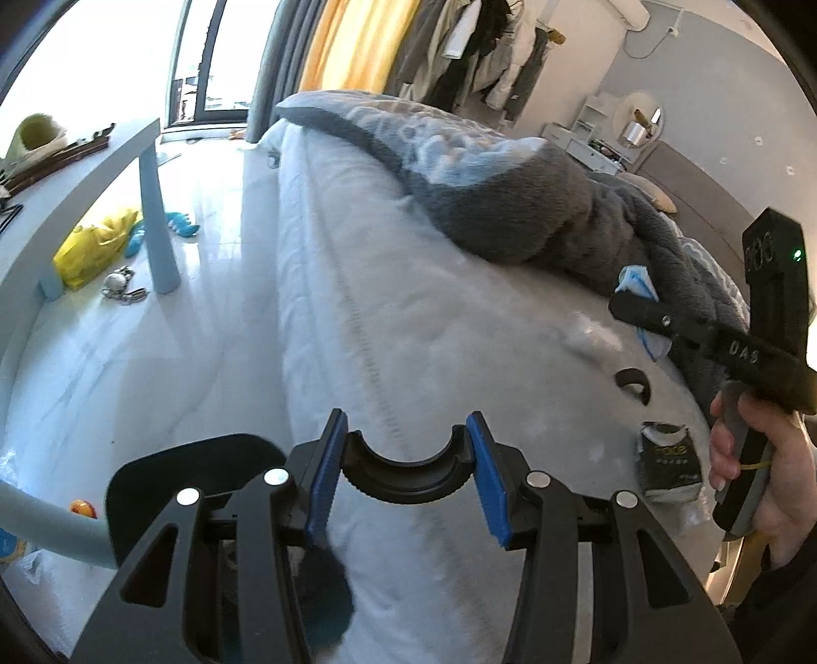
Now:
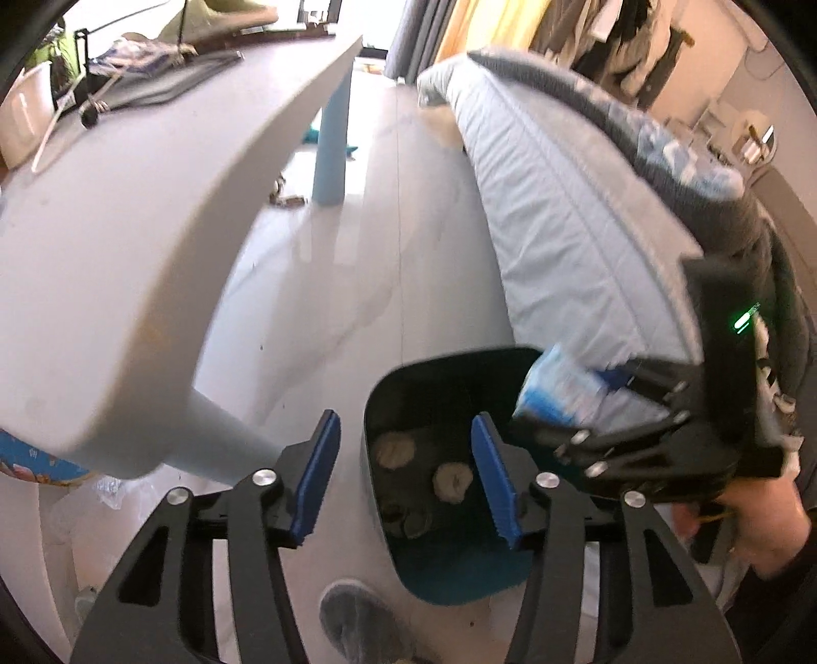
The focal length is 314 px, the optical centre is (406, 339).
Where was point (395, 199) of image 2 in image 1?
[227, 275]
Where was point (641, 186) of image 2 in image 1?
[384, 208]
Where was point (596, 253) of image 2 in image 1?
[305, 314]
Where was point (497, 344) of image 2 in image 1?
hidden
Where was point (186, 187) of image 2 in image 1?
out of view
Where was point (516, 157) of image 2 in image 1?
[288, 215]
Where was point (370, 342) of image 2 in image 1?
[196, 427]
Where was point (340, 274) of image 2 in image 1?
[172, 363]
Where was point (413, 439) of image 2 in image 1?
hidden
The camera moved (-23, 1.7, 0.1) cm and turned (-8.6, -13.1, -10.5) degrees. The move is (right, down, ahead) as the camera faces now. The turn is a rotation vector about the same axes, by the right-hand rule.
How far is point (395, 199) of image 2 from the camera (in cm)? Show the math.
Same point in image 1: (227, 275)
Lens distortion: too large to triangulate
Depth by eye ~ 78.7 cm
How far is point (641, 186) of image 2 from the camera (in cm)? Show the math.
Same point in image 1: (384, 208)
Lens distortion: too large to triangulate
Depth by eye ~ 28.2 cm
